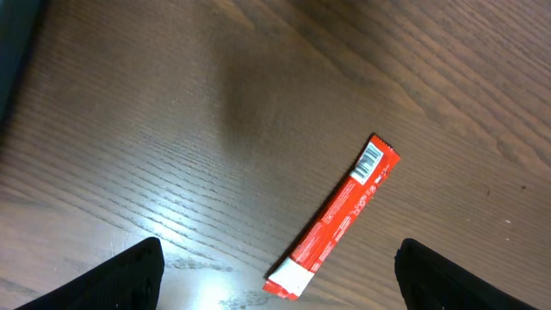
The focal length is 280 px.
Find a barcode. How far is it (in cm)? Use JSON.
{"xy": [372, 155], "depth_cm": 23.1}
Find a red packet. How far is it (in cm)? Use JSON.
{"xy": [287, 281], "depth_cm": 23.1}
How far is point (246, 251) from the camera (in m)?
0.232
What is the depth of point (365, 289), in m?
0.253
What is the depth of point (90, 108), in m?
0.202
